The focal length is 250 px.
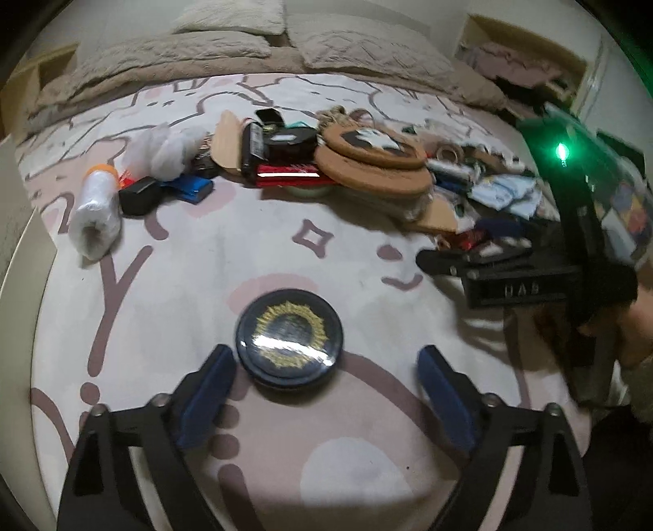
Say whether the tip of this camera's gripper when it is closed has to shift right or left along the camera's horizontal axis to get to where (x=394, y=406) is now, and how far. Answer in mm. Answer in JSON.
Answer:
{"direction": "right", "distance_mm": 34}

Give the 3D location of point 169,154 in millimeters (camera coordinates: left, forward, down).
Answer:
(120, 150, -98)

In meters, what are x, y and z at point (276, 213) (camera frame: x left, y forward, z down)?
(0.034, 0.176, -0.049)

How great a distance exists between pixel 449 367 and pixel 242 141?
227 mm

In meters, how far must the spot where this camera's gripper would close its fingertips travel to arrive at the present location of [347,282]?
0.040

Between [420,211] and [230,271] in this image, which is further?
[420,211]

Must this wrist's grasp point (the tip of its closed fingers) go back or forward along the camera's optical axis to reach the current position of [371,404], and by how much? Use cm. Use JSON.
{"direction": "back", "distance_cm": 2.5}

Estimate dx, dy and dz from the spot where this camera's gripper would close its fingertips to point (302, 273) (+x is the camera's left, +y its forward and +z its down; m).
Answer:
(0.013, 0.016, -0.039)

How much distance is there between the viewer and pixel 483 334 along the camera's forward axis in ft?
0.451

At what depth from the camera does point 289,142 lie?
0.589 feet

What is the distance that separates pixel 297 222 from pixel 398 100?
565 millimetres

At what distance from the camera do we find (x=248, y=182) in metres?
0.193

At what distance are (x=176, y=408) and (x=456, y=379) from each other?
10.0 cm

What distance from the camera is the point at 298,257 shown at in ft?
0.502

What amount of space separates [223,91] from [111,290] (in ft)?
1.480

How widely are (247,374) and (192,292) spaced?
57mm

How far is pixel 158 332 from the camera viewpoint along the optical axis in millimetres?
109

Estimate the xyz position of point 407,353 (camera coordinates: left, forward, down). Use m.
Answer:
(-0.044, 0.124, 0.039)

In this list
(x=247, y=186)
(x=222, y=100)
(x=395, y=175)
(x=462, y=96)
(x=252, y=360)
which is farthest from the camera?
(x=462, y=96)

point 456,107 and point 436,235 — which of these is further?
point 456,107

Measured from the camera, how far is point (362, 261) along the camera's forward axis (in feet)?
0.518

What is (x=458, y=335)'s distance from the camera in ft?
0.442

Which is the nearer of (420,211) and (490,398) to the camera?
(490,398)

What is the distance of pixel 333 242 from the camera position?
165 mm

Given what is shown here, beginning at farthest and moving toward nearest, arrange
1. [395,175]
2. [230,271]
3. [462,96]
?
[462,96] → [395,175] → [230,271]

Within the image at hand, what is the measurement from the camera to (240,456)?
8.2 centimetres

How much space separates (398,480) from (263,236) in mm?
160
